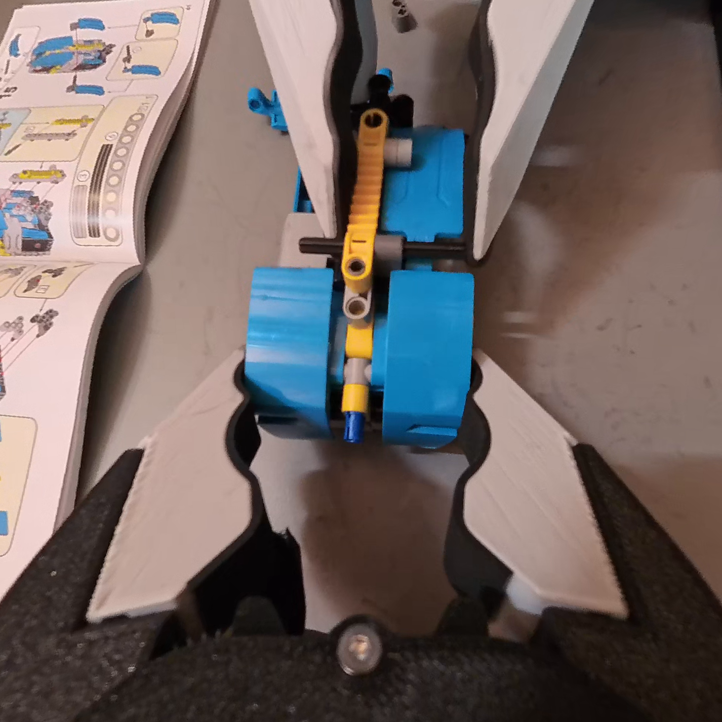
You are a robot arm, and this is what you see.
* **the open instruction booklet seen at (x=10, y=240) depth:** 20.0 centimetres
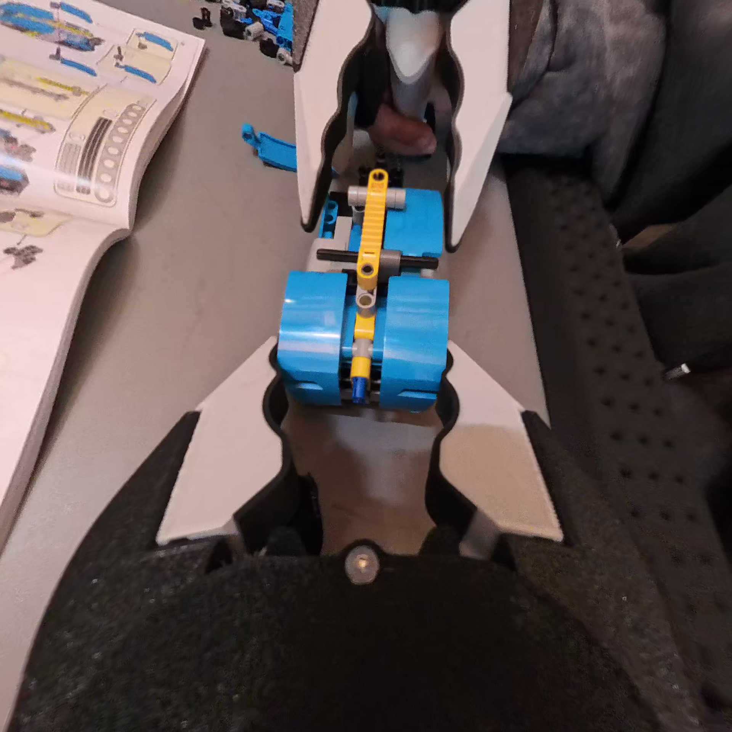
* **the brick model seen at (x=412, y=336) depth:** 11.5 centimetres
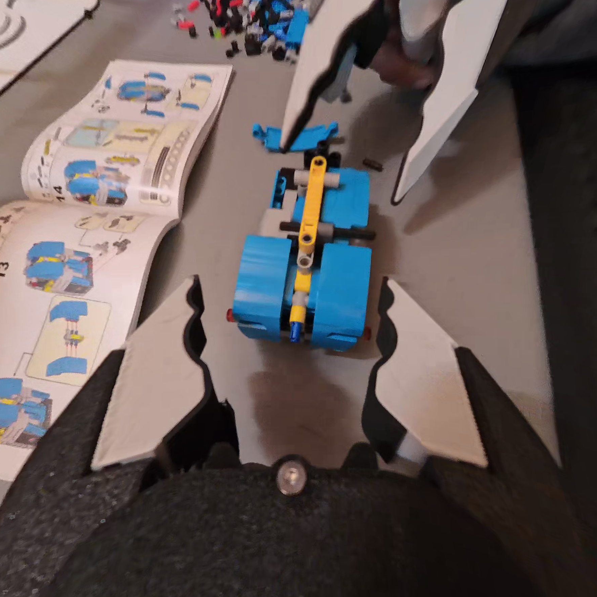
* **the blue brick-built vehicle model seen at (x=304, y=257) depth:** 13.4 centimetres
